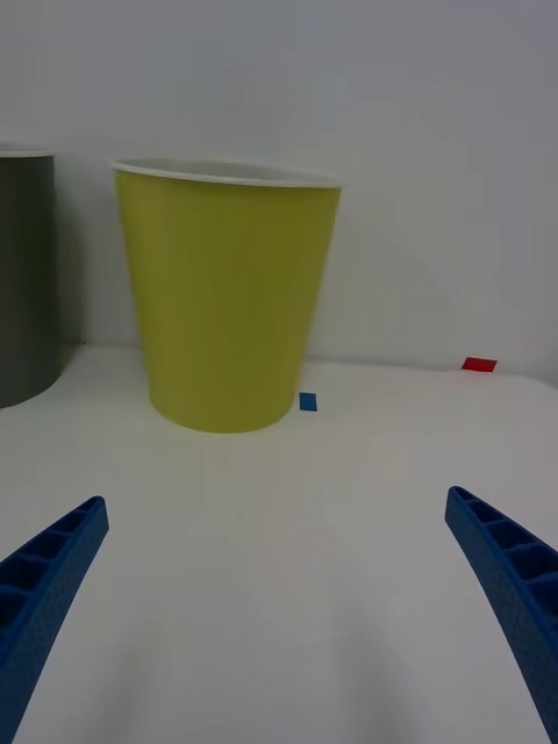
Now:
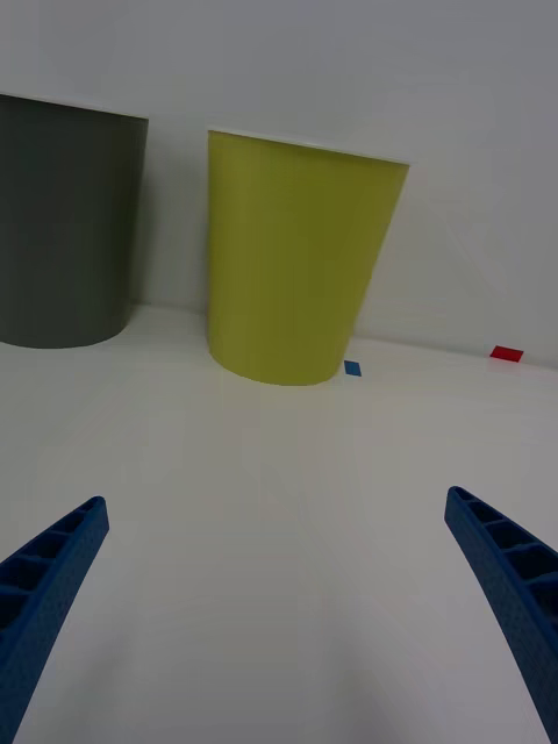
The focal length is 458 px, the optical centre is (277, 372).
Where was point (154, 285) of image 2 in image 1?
[93, 323]
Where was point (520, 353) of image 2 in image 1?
[493, 363]
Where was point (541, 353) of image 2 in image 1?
[513, 361]
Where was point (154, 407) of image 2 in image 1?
[79, 478]
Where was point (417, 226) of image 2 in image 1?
[369, 239]
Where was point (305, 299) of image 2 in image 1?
[240, 342]
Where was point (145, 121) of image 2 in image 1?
[50, 158]
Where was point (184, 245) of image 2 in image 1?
[120, 280]
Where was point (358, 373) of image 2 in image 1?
[314, 408]
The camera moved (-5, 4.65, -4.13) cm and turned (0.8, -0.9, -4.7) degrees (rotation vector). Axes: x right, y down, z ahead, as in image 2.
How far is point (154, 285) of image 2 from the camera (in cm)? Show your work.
In image 1: (93, 323)
Lens distortion: small
With the camera's turn undone = (93, 323) rotated by (-0.8, 0.9, 4.7) degrees = (106, 315)
Shift in x = 106 - 154 = -48 px
Pixels from centre = 106 - 277 = -171 px
Depth = (focal length × move right - pixels from centre × move ahead) / shift = (458 × (-5) - (-171) × (-4.13)) / (-48) = (-2290 - 706.23) / (-48) = -2996.23 / (-48) = 62.4 cm
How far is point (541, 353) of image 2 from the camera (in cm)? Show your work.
In image 1: (513, 361)
Lens distortion: small
With the camera's turn undone = (513, 361) rotated by (-0.8, 0.9, 4.7) degrees = (522, 387)
Shift in y = 387 - 353 = 34 px
Pixels from centre = 387 - 372 = 15 px
Depth = (focal length × move down - pixels from centre × move ahead) / shift = (458 × 4.65 - 15 × (-4.13)) / 34 = (2129.7 - (-61.95)) / 34 = 2191.65 / 34 = 64.5 cm
